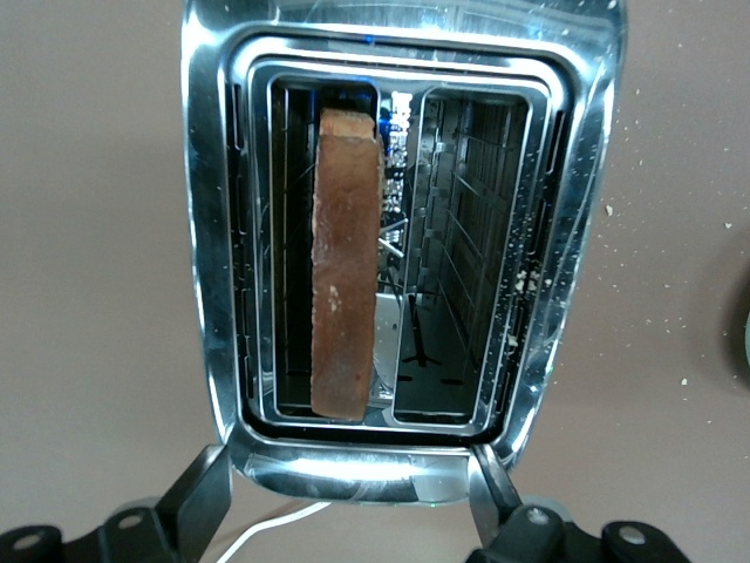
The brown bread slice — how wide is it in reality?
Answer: Close to 0.018 metres.
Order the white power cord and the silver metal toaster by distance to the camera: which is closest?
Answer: The silver metal toaster is closest.
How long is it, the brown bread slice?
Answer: 0.104 metres or so.
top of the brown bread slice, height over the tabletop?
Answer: Its top is 0.229 metres up.
